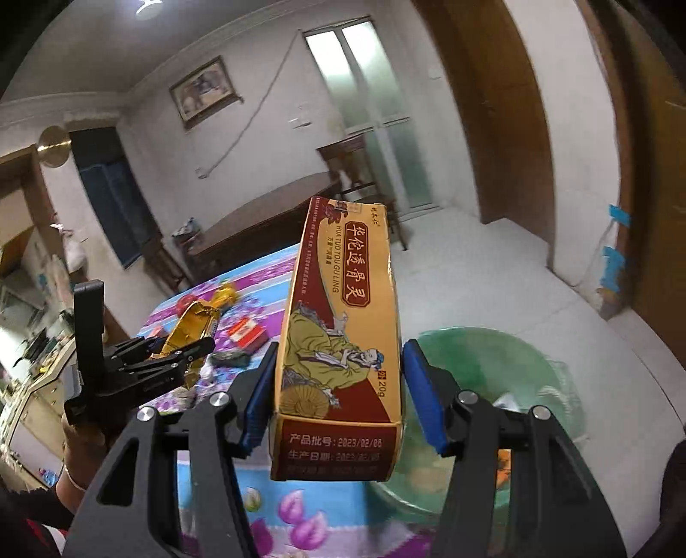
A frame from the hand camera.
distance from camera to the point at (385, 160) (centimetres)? Approximately 225.5 cm.
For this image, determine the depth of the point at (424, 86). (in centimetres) 171.0 cm, roughly.
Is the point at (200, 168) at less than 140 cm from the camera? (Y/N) N
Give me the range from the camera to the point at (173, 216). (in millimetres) The camera is 2253 mm from the point at (173, 216).
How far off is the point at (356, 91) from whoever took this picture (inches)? The point at (356, 91) sits about 74.6 in away.
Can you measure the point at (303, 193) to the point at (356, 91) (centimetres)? Straight line: 131.7 cm.
